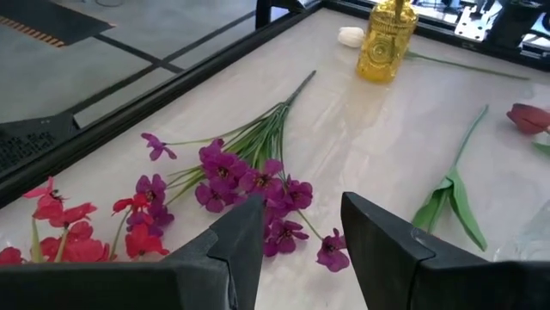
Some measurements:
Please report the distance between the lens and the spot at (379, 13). The spot at (379, 13) sits 376 millimeters from the camera.
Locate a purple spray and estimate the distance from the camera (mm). (249, 179), 221 millimeters
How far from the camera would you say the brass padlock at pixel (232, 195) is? This image doesn't seem to have a brass padlock in it.
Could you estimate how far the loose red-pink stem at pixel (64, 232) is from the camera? The loose red-pink stem at pixel (64, 232) has a depth from the camera of 195 millimeters.
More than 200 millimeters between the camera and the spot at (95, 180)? Yes.
